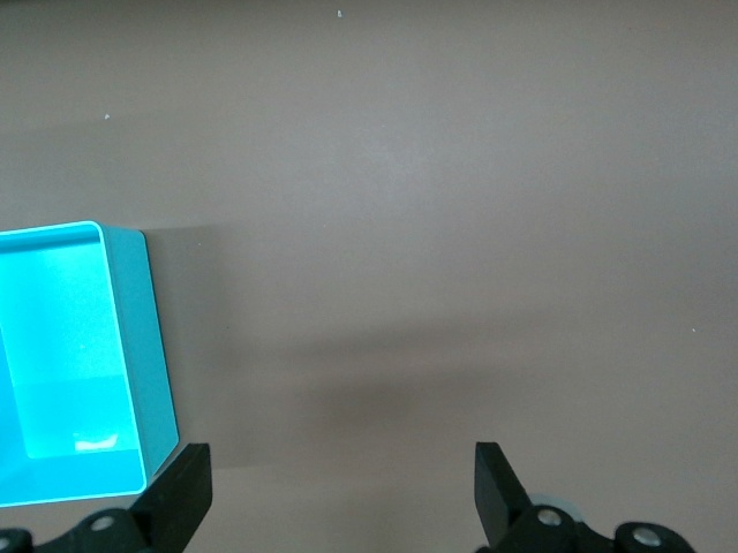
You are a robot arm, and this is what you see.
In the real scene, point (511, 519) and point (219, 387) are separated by 0.563 metres, point to point.
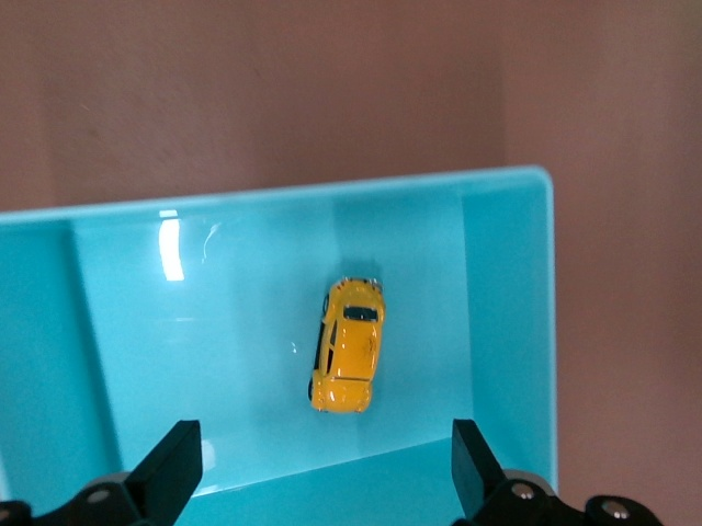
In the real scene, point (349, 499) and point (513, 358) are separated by 0.165 metres, point to point.
